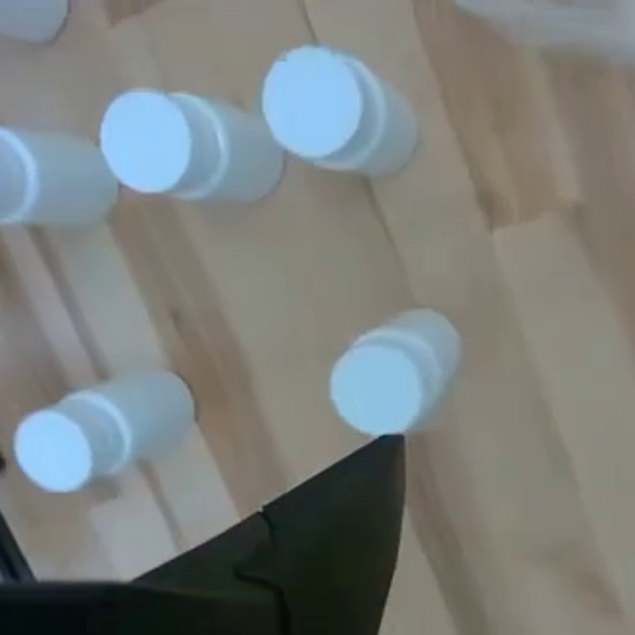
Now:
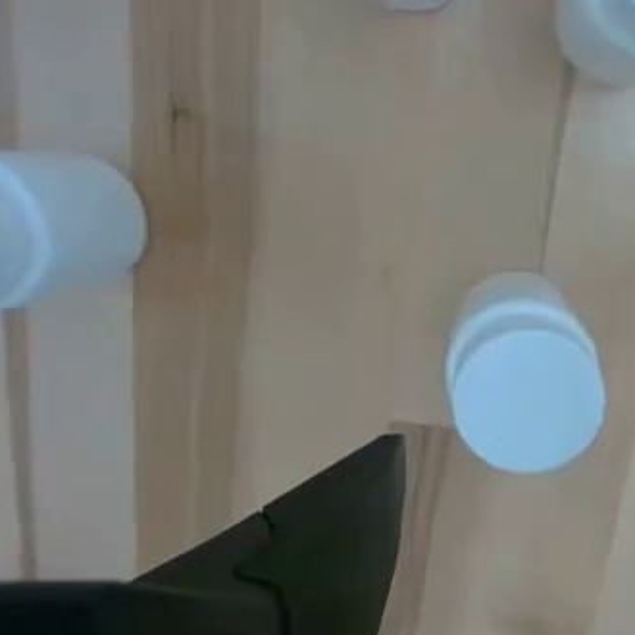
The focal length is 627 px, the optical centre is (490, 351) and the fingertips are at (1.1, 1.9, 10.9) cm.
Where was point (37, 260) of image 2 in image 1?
[126, 439]
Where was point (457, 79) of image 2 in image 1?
[306, 220]
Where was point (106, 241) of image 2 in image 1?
[166, 409]
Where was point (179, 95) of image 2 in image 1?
[171, 305]
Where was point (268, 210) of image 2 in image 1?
[247, 349]
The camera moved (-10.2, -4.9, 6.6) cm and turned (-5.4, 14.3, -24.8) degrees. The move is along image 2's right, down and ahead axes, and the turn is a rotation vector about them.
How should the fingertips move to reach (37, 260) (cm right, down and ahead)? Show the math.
Match in image 1: (126, 439)
Lens distortion: small
Corrected for the turn = (126, 439) rotated by (5.4, -14.3, 24.8) degrees = (-113, 160)
Parallax in x = -113 − 37 = -150 px
Pixels from centre = -113 − 490 = -603 px
Depth = (focal length × move right − pixels from centre × move ahead) / parallax = (627 × (-10.2) − (-603) × 6.6) / (-150) = (-6395.4 − (-3979.8)) / (-150) = -2415.6 / (-150) = 16.1 cm
Right of the camera ≈ -11.8 cm
Down from the camera ≈ -2.4 cm
From the fingertips = (right, down, depth) − fingertips = (-11.8, -2.4, 16.1) − (1.1, 1.9, 10.9) = (-12.9, -4.3, 5.2) cm
Between the fingers? no
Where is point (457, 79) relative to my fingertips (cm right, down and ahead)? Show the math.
Match in image 1: (306, 220)
Lens distortion: small
Corrected for the turn = (306, 220) rotated by (5.4, -14.3, 24.8) degrees = (214, 31)
Parallax in x = 214 − 457 = -243 px
Pixels from centre = 214 − 490 = -276 px
Depth = (focal length × move right − pixels from centre × move ahead) / parallax = (627 × (-10.2) − (-276) × 6.6) / (-243) = (-6395.4 − (-1821.6)) / (-243) = -4573.8 / (-243) = 18.8 cm
Right of the camera = (x − centre x) × depth / focal length = (457 − 490) × 18.8 / 627 = -1.0 cm
Down from the camera = (y − centre y) × depth / focal length = (79 − 351) × 18.8 / 627 = -8.2 cm
From the fingertips = (right, down, depth) − fingertips = (-1.0, -8.2, 18.8) − (1.1, 1.9, 10.9) = (-2.1, -10.1, 7.9) cm
Between the fingers? no
